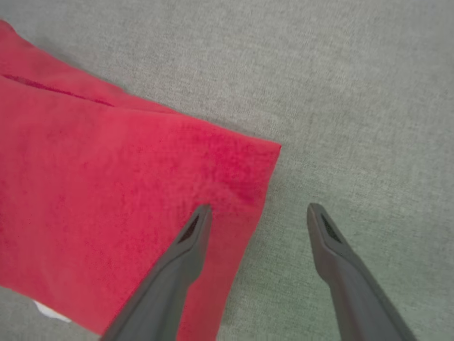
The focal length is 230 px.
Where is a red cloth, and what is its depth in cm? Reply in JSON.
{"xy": [93, 198], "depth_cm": 12.5}
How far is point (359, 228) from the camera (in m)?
0.141
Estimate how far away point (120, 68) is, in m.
0.166
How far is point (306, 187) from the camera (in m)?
0.146
